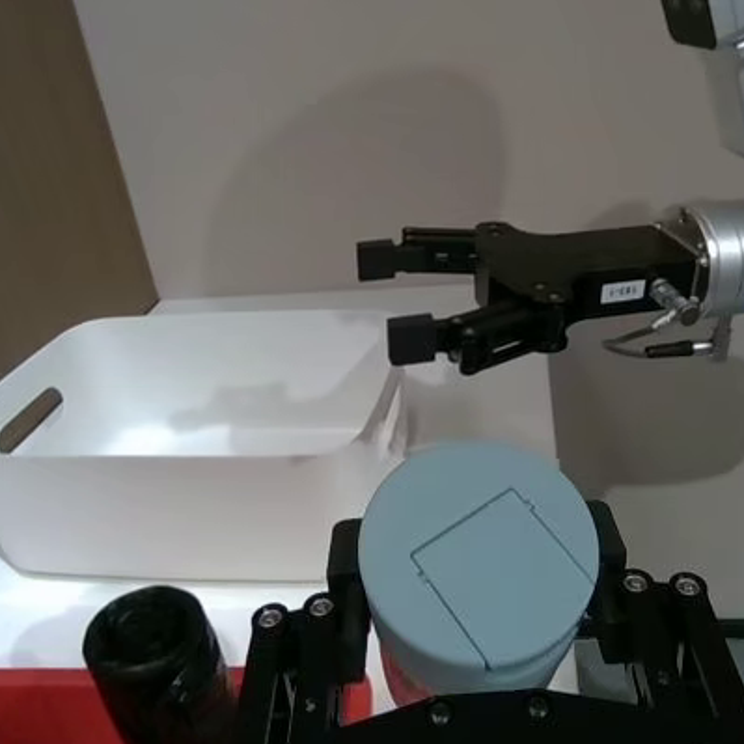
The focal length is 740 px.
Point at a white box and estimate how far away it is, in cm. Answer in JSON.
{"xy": [209, 440], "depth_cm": 65.7}
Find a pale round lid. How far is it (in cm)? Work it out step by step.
Location: (480, 537)
Opposite edges: (363, 577), (597, 553)
Apparent span = sqrt((597 - 363)**2 + (577 - 553)**2) = 235 px
Physical span ~ 5.0 cm
Depth = focal length * physical span / apparent span = 740 * 5.0 / 235 = 15.7 cm
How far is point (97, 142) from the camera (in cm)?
82.9
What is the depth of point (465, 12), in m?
0.78
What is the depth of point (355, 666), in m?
0.15
